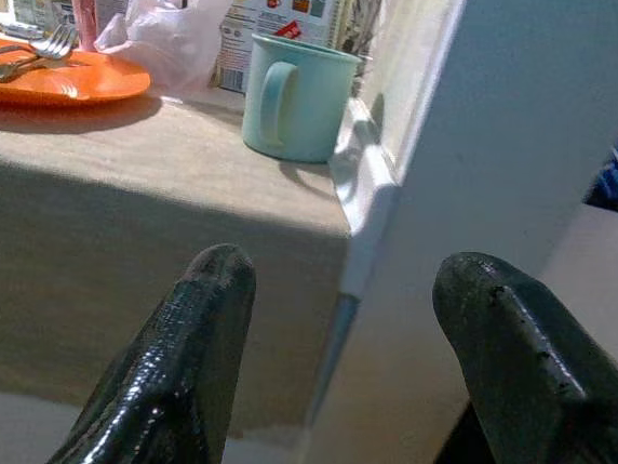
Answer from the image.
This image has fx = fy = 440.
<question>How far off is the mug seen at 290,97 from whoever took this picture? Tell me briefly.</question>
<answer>Looks like 30.2 cm.</answer>
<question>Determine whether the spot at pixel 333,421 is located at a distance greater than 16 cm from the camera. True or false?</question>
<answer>true</answer>
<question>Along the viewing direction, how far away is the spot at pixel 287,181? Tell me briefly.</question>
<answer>Roughly 29.1 cm.</answer>
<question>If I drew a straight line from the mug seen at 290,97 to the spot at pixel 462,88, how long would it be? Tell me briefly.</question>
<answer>They're about 14.0 cm apart.</answer>
